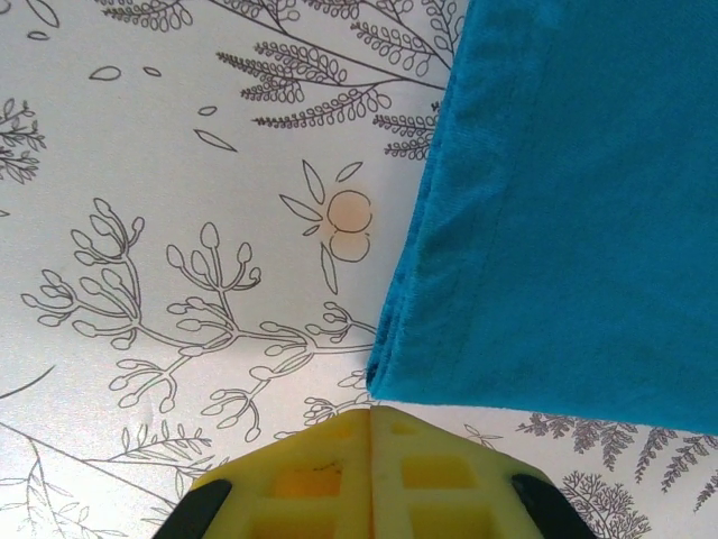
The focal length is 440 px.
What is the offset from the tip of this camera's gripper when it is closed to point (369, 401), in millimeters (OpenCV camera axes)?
(0, 2, 26)

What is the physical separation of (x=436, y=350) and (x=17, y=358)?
0.100 meters

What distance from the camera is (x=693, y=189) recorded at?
0.099m

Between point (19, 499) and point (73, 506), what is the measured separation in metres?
0.013

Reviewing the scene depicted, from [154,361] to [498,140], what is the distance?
0.095m

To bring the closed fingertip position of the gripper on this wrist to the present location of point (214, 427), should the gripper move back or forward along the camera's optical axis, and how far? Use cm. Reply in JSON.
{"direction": "forward", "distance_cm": 2.3}

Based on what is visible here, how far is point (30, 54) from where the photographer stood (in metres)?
0.084

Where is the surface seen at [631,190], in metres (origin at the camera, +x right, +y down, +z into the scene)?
(0.060, -0.018, 0.096)

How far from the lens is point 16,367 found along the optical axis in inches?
4.10

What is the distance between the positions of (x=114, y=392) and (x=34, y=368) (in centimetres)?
1.9

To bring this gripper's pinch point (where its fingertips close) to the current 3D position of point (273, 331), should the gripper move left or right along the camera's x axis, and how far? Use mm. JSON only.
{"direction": "left", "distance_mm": 24}

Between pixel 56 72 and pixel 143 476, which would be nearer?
pixel 56 72

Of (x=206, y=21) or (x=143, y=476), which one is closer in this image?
(x=206, y=21)

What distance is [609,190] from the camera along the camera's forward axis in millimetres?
95

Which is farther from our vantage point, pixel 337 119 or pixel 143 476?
pixel 143 476

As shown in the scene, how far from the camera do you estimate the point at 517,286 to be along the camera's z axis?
0.099 metres

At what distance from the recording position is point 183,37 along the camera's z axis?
8.7cm

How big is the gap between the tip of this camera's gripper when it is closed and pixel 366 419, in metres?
0.012

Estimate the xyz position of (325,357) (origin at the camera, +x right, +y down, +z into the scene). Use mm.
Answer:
(-10, 23, 114)

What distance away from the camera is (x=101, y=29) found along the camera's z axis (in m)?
0.085

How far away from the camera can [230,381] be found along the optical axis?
11.3 cm

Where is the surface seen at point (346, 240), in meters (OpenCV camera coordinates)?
(-0.004, -0.007, 0.105)

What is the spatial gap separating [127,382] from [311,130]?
77 mm

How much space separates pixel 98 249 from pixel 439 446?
0.084 metres

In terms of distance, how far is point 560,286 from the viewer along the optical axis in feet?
0.329
